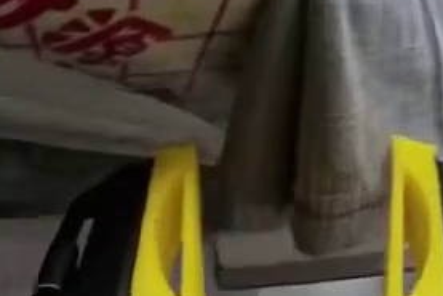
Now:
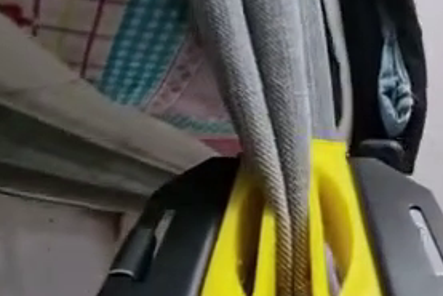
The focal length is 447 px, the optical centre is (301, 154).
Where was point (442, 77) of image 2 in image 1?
out of view
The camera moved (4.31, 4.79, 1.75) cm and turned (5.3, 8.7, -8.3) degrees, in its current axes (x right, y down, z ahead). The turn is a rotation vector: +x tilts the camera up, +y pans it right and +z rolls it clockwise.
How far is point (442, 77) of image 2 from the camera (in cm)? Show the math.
In image 1: out of view, so can't triangulate
Estimated depth ≈ 137.6 cm
